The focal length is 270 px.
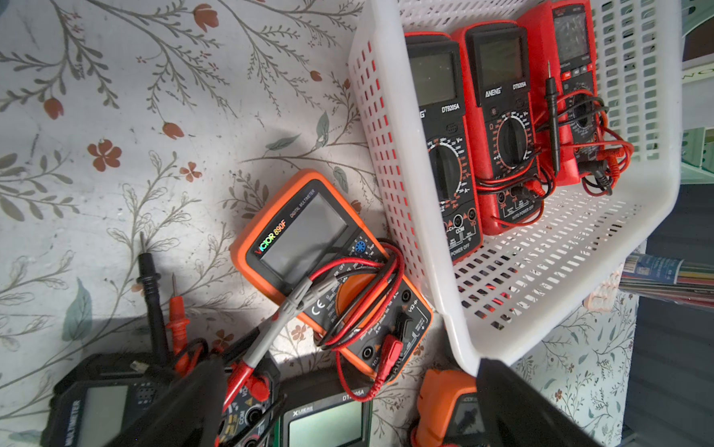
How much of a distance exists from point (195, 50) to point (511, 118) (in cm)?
27.2

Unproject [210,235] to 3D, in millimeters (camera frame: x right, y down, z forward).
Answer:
(-103, 8, 187)

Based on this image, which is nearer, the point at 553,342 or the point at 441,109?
the point at 441,109

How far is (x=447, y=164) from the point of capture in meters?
0.23

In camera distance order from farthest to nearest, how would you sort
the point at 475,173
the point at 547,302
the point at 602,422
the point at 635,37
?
the point at 602,422, the point at 635,37, the point at 475,173, the point at 547,302

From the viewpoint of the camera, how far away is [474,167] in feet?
0.86

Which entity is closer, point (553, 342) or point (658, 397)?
point (553, 342)

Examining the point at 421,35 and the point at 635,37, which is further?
the point at 635,37

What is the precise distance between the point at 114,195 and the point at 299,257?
118 mm

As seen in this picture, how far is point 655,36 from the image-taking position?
27.8 centimetres

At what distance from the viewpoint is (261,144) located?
19.8 centimetres

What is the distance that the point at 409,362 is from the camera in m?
0.28

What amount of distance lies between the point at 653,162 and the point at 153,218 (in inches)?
18.86

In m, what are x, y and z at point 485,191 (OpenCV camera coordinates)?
(0.122, -0.029, 0.264)

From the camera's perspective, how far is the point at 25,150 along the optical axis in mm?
141

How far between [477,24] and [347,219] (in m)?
0.21

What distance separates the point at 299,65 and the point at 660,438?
888 millimetres

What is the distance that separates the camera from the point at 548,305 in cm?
21.3

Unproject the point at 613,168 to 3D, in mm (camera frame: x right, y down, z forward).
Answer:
(271, -55, 297)

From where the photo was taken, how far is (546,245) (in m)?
0.27

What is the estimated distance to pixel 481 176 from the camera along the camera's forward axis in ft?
0.86

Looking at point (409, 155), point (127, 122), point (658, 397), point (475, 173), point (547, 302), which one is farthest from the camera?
point (658, 397)

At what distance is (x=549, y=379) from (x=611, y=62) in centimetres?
39.7
